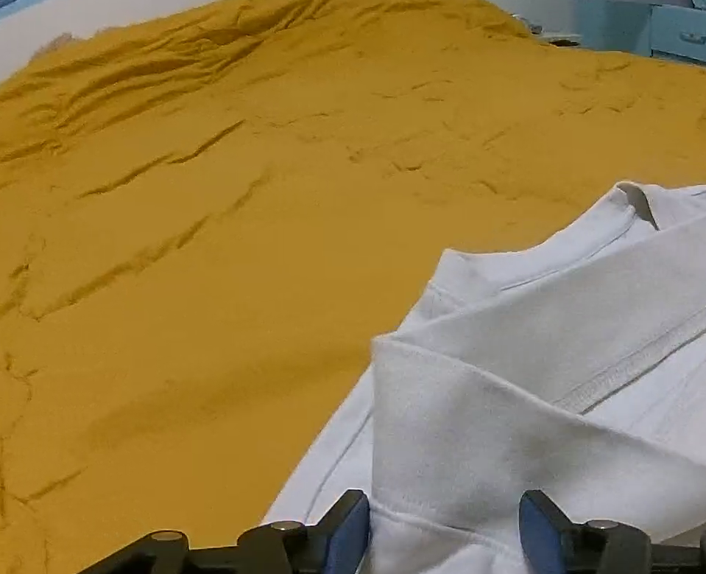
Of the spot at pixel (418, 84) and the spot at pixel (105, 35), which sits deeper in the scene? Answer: The spot at pixel (105, 35), by depth.
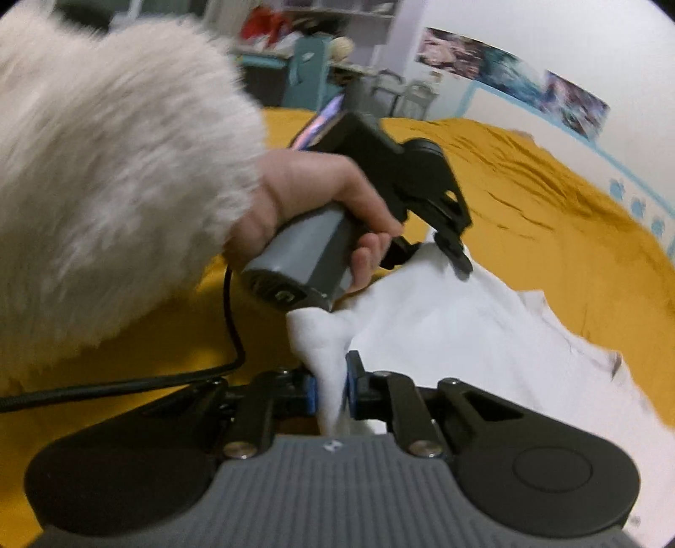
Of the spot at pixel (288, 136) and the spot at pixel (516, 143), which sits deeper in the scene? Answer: The spot at pixel (516, 143), by depth.
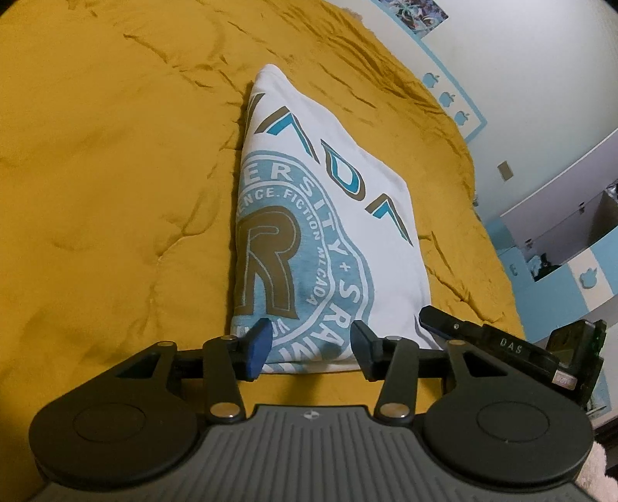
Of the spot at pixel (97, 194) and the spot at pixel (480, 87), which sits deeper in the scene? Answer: The spot at pixel (480, 87), by depth.
